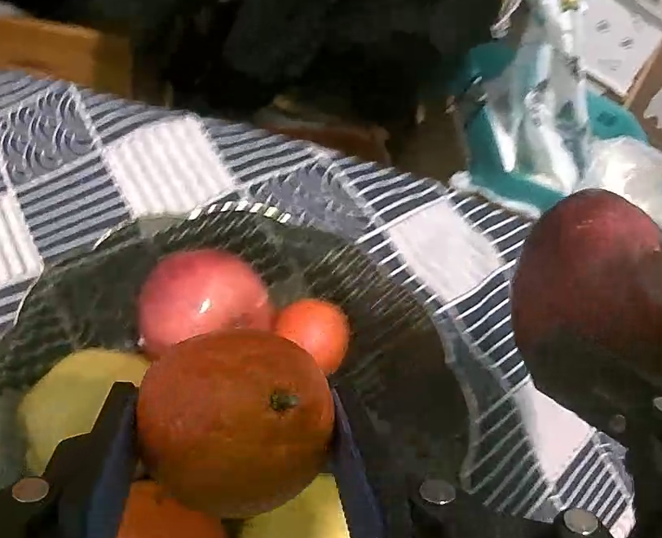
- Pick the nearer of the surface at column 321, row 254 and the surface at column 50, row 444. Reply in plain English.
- The surface at column 50, row 444 is the nearer one.
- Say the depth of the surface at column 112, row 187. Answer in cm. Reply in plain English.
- Looks like 32.0 cm.
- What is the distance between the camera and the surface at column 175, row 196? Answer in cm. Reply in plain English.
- Somewhere near 32.8 cm.
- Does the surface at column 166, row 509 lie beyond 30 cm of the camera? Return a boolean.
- False
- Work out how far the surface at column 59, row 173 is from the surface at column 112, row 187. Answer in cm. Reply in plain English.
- Straight line: 4.3 cm.
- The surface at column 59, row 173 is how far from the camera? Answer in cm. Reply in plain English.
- 31.3 cm from the camera.
